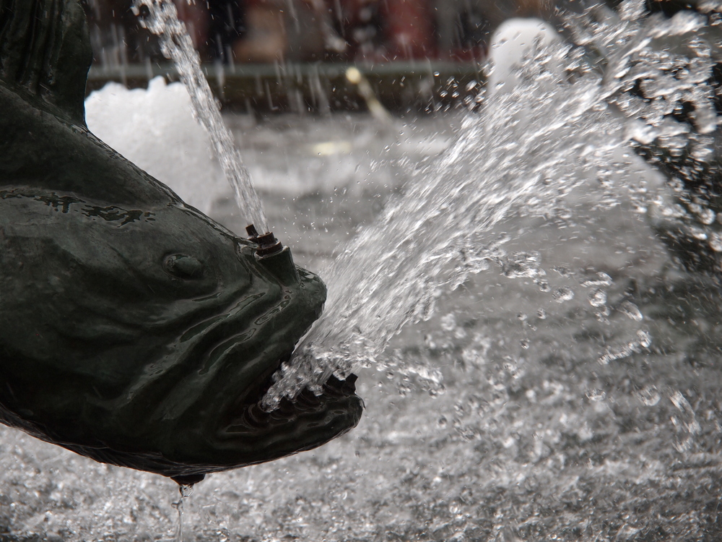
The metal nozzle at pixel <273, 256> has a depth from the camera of 98.2 cm.
